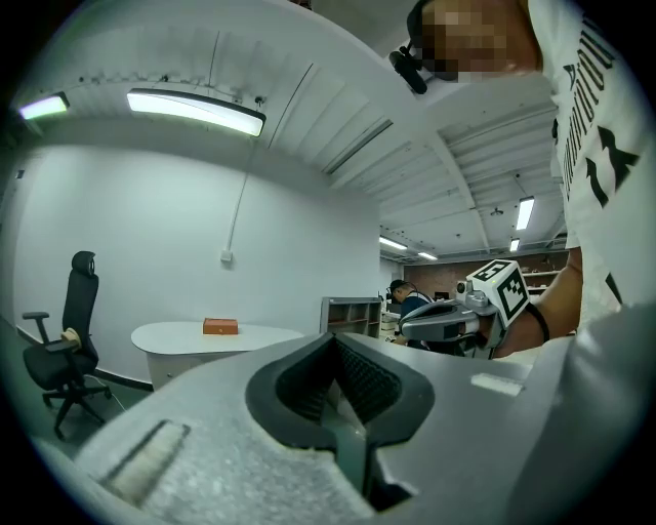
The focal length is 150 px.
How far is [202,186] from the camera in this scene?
1.10 metres

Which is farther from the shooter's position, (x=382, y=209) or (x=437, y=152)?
(x=382, y=209)

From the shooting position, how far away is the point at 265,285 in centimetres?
137.7

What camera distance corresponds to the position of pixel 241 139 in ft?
4.18

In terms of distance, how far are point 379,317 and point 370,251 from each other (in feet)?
3.01

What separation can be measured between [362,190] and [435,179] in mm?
1032

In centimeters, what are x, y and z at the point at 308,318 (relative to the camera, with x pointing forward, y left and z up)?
(158.0, 23.4, -61.6)

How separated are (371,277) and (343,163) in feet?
5.03

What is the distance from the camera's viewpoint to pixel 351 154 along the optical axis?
1536 millimetres

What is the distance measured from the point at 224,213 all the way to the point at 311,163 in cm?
117.3

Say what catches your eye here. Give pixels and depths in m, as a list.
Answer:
- table [221,338]: 0.862 m

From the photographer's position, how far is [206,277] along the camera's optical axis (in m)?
1.11

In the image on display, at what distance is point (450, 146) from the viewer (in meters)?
1.11

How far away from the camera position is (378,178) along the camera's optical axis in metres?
1.89

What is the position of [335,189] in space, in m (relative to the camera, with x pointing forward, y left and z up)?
(1.897, -0.074, 0.927)

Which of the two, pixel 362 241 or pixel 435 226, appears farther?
pixel 435 226

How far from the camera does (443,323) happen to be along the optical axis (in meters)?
0.16

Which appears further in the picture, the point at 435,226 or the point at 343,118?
the point at 435,226
